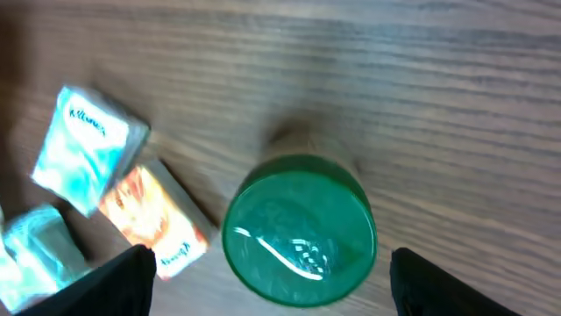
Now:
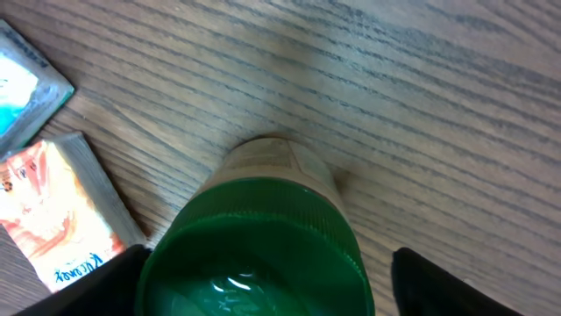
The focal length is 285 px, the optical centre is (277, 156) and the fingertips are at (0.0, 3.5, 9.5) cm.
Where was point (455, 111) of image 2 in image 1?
[437, 78]
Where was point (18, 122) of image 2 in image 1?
[119, 158]
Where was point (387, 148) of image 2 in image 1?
[388, 121]
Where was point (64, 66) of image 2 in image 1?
[140, 113]
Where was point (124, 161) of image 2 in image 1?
[192, 173]
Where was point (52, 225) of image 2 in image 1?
[153, 228]
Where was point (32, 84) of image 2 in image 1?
[125, 129]
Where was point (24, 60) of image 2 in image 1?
[117, 114]
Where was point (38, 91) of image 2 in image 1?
[129, 133]
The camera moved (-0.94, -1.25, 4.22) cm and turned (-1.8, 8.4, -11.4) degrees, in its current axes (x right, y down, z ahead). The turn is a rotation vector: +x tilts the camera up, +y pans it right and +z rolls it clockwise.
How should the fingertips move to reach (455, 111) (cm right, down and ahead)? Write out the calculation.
Match in image 1: (437, 78)
Lens distortion: small
With the camera's turn undone = (437, 78) rotated by (1.8, -8.4, 11.4) degrees = (399, 101)
Disparity in x = 399 - 455 = -56 px
Pixels from centre = 399 - 277 = 122 px
Depth = (focal length * move right - pixels from centre * move ahead) / disparity = (285 * (-0.94) - 122 * 4.22) / (-56) = (-267.9 - 514.84) / (-56) = -782.74 / (-56) = 14.0 cm
Right of the camera = (x - centre x) * depth / focal length = (455 - 277) * 14.0 / 285 = 8.7 cm
Down from the camera = (y - centre y) * depth / focal length = (111 - 156) * 14.0 / 285 = -2.2 cm
Offset = (right, down, depth) - fingertips = (8.7, -2.2, 14.0) - (0.0, 3.5, 9.5) = (8.7, -5.7, 4.5) cm
Would the fingertips close on that exact spot? no
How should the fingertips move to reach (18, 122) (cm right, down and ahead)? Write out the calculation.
Match in image 1: (119, 158)
Lens distortion: small
With the camera's turn undone = (119, 158) rotated by (1.8, -8.4, 11.4) degrees = (63, 110)
Disparity in x = 63 - 18 = 45 px
Pixels from centre = 63 - 277 = -214 px
Depth = (focal length * move right - pixels from centre * move ahead) / disparity = (285 * (-0.94) - (-214) * 4.22) / 45 = (-267.9 - (-903.08)) / 45 = 635.18 / 45 = 14.1 cm
Right of the camera ≈ -13.0 cm
Down from the camera ≈ -1.7 cm
Offset = (right, down, depth) - fingertips = (-13.0, -1.7, 14.1) - (0.0, 3.5, 9.5) = (-13.0, -5.2, 4.6) cm
Would the fingertips close on that exact spot? no
